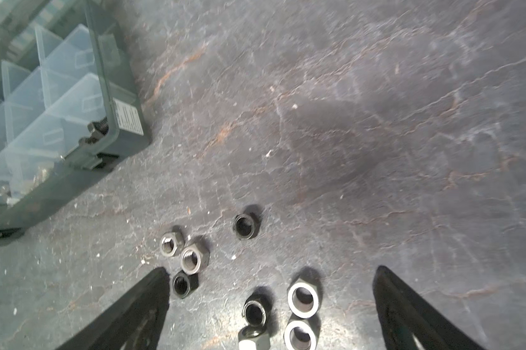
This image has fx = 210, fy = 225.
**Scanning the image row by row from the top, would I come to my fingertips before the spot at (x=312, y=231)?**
No.

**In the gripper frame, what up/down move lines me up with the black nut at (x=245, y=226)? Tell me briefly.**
Move 47 mm down.

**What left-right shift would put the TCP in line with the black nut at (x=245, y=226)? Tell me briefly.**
Estimate: 21 mm to the left.

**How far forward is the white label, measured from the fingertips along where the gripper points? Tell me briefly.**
That'd be 163 mm.

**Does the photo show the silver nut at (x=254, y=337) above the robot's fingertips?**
No.

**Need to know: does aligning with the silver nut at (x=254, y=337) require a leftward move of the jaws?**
yes

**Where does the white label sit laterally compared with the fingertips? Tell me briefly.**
150 mm to the left, more or less.

